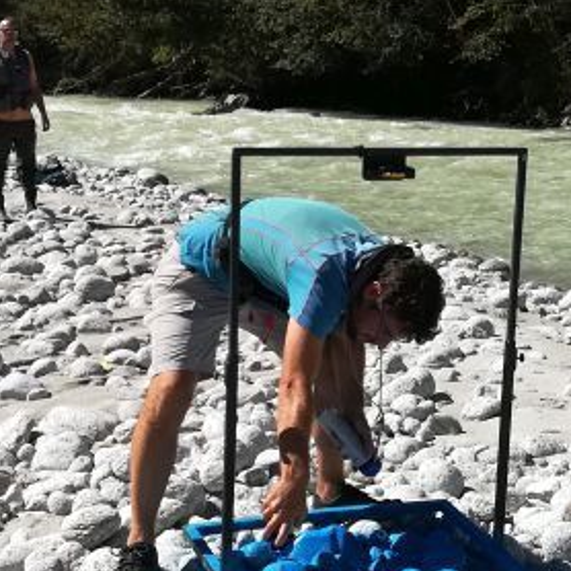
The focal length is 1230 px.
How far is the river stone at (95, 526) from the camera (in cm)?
454.9
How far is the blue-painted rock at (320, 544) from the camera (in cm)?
417.2
